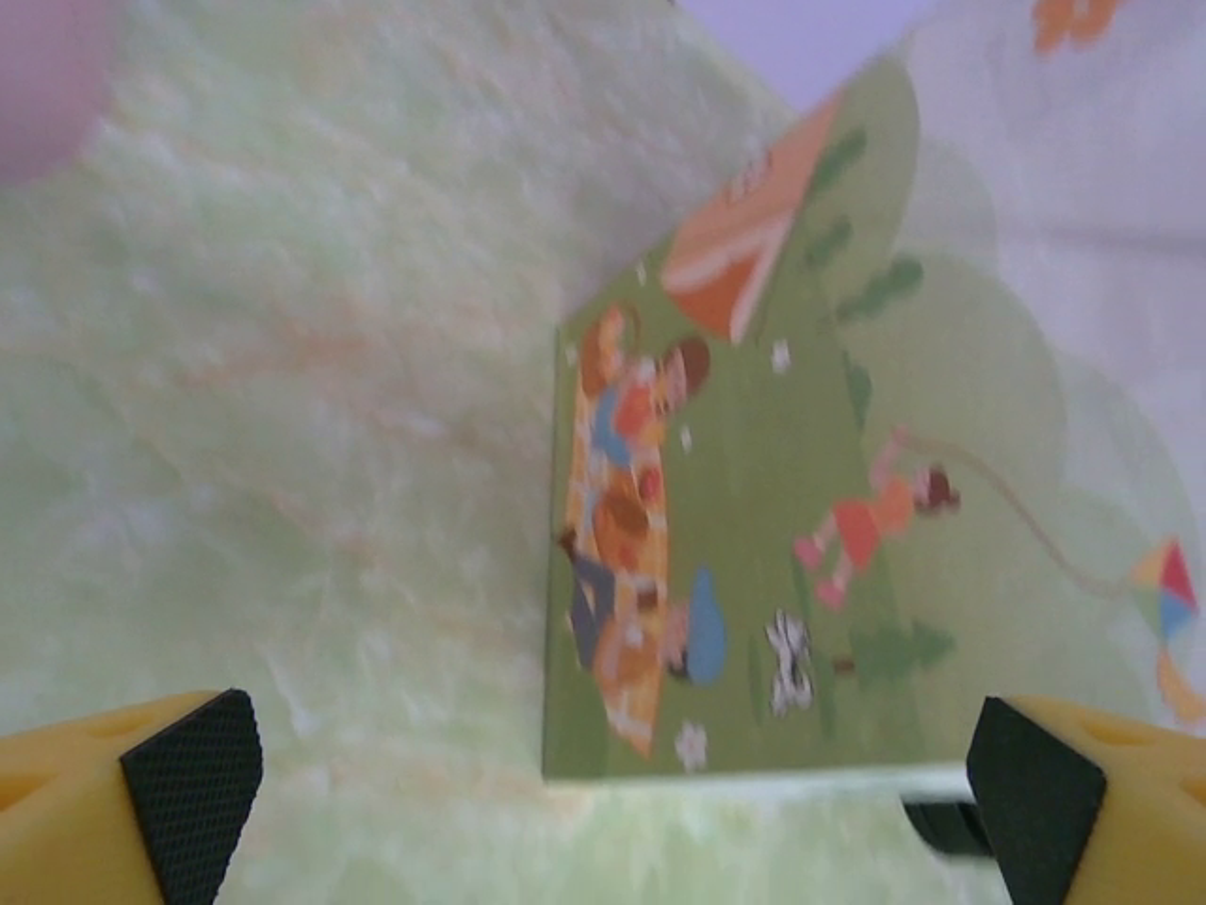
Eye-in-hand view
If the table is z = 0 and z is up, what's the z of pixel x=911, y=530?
Around 6.7 in.
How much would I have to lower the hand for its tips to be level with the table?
Around 7.3 in.
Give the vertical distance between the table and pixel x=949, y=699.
Around 6.7 in.
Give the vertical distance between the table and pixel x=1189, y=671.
Around 8.5 in.
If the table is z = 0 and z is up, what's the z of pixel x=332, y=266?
Around 0.0 in.
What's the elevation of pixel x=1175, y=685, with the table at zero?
Around 8.4 in.
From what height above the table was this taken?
Around 10.5 in.
